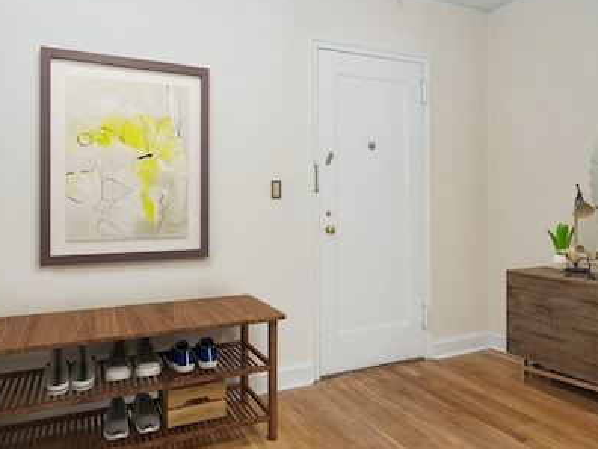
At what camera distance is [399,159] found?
3.06 meters

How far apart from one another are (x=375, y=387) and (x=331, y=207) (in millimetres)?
1104

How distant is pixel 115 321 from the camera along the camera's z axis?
1.91m

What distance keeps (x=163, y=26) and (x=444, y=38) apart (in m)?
2.00

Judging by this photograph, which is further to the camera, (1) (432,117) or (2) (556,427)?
(1) (432,117)

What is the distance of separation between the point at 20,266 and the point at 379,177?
213 centimetres

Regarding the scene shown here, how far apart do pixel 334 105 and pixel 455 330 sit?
183 cm

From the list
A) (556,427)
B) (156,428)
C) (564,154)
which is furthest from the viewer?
(564,154)

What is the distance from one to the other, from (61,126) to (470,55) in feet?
9.26

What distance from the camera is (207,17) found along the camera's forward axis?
2.38 meters

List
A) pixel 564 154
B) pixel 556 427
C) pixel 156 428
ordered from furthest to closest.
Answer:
1. pixel 564 154
2. pixel 556 427
3. pixel 156 428

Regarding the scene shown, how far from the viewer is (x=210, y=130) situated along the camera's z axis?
2394 mm

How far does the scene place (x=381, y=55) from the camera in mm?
2936

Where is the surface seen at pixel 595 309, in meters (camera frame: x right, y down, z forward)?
(1.53, 0.43, 2.45)

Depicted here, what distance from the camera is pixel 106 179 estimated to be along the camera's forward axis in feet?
6.97

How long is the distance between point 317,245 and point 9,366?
1.71 metres

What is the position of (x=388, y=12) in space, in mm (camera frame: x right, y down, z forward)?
(591, -1409, 2961)

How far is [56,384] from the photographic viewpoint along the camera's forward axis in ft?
5.76

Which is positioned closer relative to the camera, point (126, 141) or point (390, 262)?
point (126, 141)

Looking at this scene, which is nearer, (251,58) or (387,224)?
(251,58)

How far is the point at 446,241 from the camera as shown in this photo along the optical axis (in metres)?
3.28

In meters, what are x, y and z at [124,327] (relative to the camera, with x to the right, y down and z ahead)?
(-0.72, 0.42, 1.83)

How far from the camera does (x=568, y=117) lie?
2950 millimetres
